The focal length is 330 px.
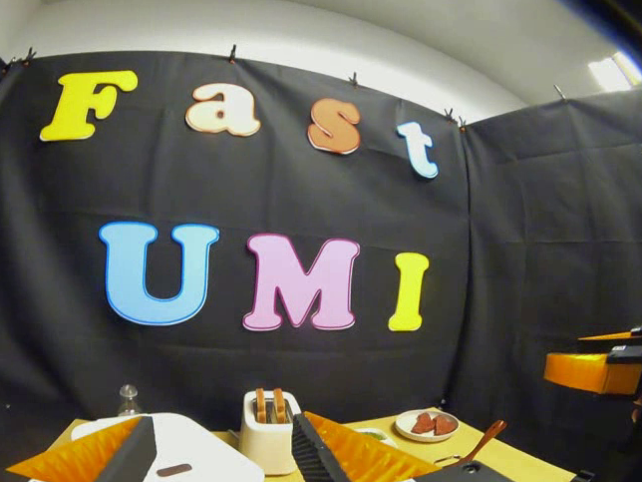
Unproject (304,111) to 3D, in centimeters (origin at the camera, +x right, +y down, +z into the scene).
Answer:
(-2.6, -49.6, 100.5)

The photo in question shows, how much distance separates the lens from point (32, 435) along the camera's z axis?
46.8 cm

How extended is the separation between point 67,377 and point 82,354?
0.323 feet

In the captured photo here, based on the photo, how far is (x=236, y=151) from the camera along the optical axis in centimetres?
88.6

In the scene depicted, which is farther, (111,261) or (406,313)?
(406,313)

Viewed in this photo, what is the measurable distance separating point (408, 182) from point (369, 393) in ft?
2.656

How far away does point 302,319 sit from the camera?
0.883 m

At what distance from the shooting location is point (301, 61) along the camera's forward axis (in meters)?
1.074

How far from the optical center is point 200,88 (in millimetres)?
878

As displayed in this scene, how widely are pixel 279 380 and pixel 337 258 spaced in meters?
0.436

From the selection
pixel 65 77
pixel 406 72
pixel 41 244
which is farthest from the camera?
pixel 406 72

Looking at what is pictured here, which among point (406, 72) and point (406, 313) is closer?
point (406, 313)

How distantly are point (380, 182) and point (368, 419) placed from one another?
2.916ft

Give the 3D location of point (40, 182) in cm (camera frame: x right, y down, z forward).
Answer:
(-75.9, -22.5, 62.6)

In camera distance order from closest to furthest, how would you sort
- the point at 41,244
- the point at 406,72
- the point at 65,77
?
1. the point at 41,244
2. the point at 65,77
3. the point at 406,72

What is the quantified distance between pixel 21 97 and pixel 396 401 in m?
1.755

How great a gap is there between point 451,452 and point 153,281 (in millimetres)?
924

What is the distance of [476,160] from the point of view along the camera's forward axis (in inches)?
48.15

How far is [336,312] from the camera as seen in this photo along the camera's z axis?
0.920m

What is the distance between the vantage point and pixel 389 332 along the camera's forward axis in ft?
3.198

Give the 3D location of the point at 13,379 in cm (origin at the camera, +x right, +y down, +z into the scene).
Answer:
(-82.5, 43.5, 48.9)

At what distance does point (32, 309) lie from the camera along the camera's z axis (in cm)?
56.4

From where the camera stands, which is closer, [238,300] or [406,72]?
[238,300]
